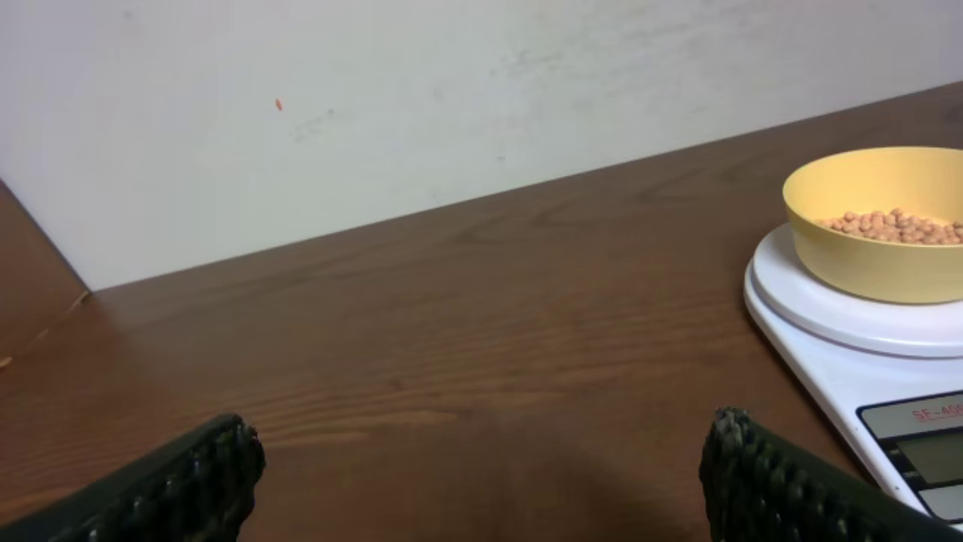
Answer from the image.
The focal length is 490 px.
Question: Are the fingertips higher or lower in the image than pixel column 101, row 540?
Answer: Higher.

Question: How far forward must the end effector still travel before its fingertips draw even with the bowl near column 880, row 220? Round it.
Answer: 22 cm.

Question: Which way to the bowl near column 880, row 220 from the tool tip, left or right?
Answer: Right.

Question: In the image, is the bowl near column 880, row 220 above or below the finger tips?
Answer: Above.

